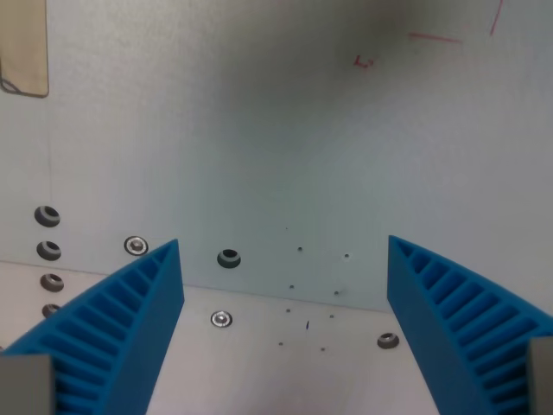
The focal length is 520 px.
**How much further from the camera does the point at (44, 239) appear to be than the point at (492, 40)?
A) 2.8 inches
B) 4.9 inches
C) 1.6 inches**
A

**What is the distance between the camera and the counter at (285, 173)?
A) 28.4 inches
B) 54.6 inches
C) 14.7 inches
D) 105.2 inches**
C

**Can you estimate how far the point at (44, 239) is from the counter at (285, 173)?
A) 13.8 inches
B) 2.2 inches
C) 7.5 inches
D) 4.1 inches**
C

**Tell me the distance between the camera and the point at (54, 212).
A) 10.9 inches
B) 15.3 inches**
B

